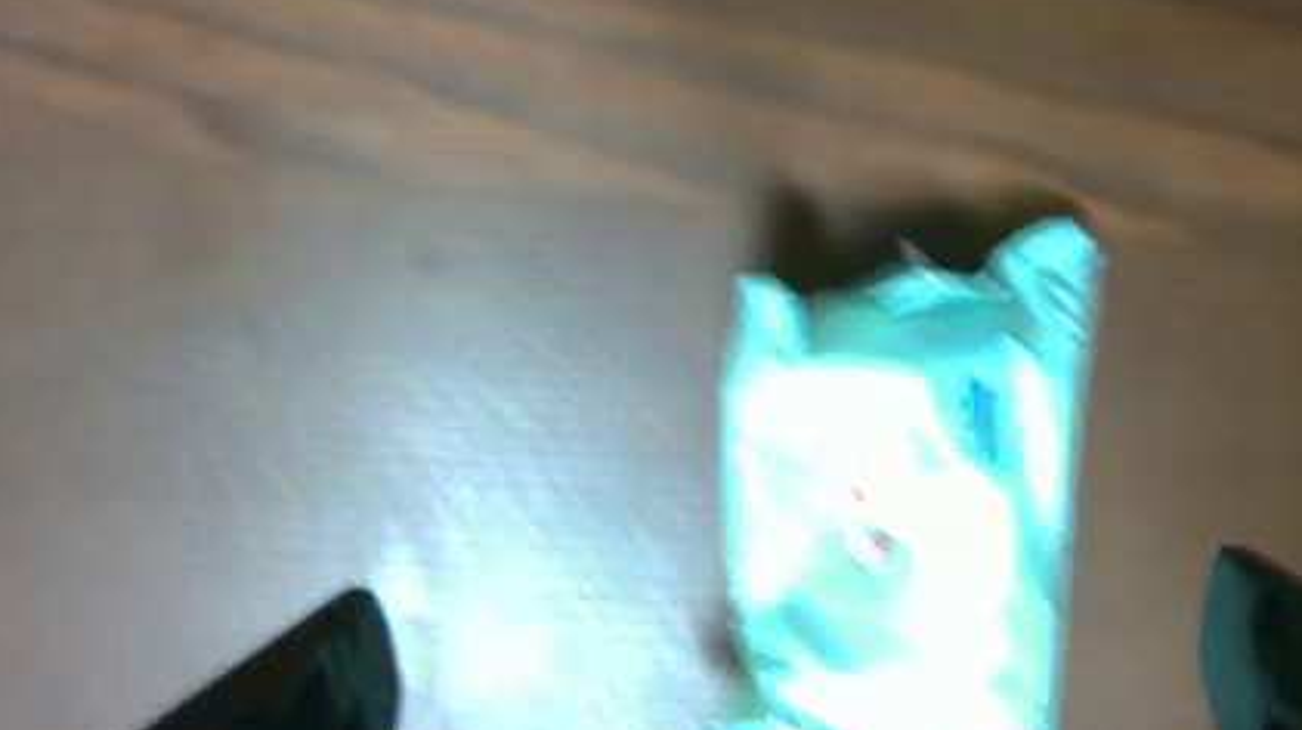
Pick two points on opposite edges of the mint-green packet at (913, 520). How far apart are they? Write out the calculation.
Physical size ≈ 7.0 cm
Opposite edges: (727, 506), (1072, 533)
Apparent size = sqrt((1072 - 727)^2 + (533 - 506)^2) = 346 px
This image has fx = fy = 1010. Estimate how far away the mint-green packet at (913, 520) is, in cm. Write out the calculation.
Distance = focal length * physical size / apparent size = 1010 * 7.0 / 346 = 20.4 cm
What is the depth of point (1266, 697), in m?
0.080
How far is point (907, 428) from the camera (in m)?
0.190
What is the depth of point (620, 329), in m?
0.213
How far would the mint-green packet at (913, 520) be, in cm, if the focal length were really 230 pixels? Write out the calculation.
Distance = focal length * physical size / apparent size = 230 * 7.0 / 346 = 4.7 cm
